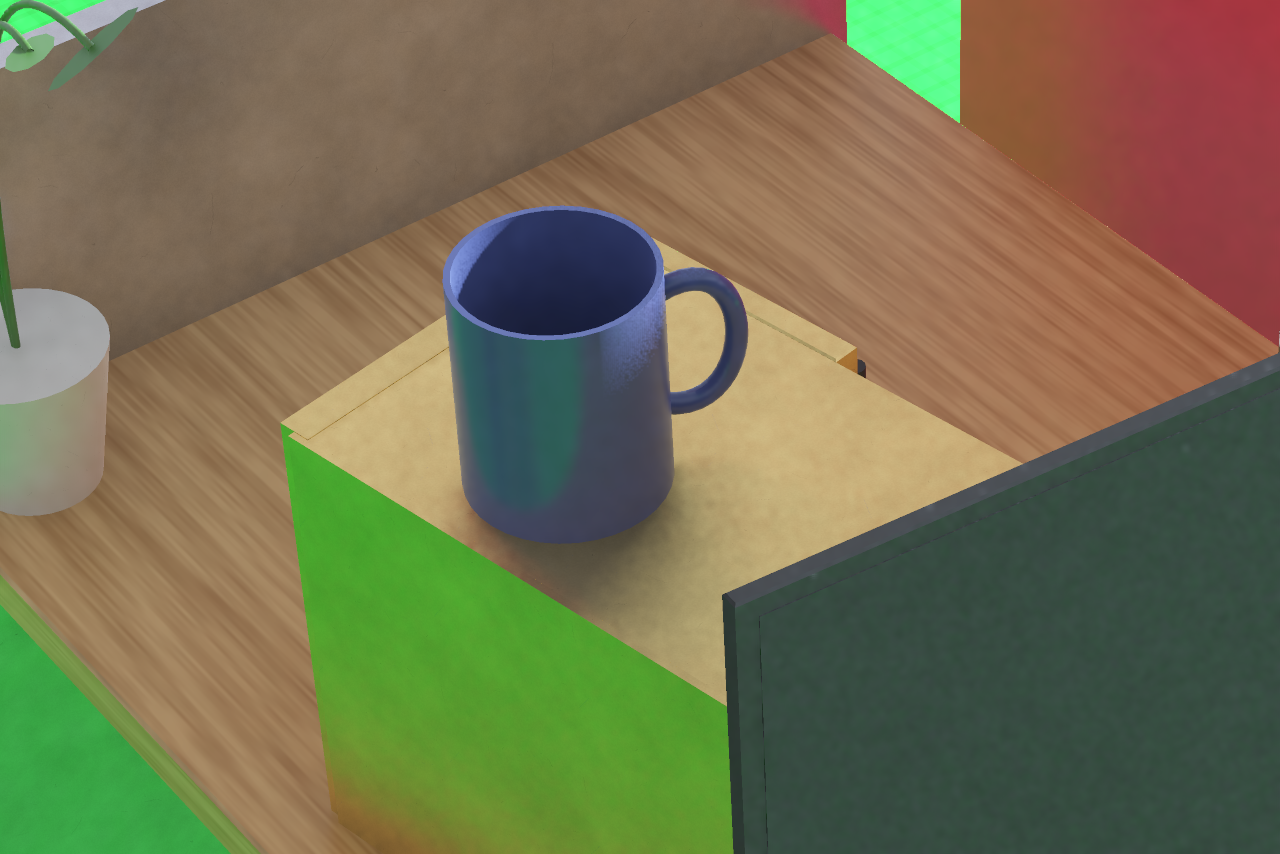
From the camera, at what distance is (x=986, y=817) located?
4.789 feet

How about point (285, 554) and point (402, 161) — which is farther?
point (402, 161)

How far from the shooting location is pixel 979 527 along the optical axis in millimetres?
1369

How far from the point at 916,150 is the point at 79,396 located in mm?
533

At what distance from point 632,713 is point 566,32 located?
695 mm

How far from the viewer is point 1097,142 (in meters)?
2.438

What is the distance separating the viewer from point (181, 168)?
2.161 metres

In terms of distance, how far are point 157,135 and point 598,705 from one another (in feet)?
1.880

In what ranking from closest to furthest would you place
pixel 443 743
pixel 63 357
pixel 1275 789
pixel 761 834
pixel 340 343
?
1. pixel 761 834
2. pixel 1275 789
3. pixel 443 743
4. pixel 63 357
5. pixel 340 343

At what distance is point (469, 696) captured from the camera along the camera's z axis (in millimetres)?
1768

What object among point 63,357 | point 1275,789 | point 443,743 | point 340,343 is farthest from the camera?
point 340,343

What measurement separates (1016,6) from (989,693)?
1.091 meters

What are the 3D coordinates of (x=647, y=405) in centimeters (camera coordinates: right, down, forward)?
(0.3, -0.9, 168.0)

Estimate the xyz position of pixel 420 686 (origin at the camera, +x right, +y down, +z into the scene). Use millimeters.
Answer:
(-97, 115, 1795)

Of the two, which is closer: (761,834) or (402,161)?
(761,834)

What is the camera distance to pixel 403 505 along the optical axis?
172.7 cm

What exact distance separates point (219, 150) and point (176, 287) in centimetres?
8.3

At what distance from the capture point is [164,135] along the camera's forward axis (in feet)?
7.029

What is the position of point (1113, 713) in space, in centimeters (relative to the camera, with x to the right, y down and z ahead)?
(17.1, 10.4, 146.6)

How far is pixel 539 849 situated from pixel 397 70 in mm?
580

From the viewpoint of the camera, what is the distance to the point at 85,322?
208.6 centimetres

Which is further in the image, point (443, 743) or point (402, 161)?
point (402, 161)

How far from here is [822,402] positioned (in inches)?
69.61
